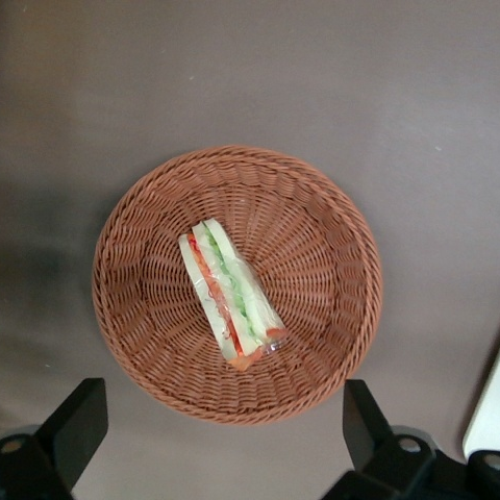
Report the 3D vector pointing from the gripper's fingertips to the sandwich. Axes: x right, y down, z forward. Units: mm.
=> (-14, -14, 197)
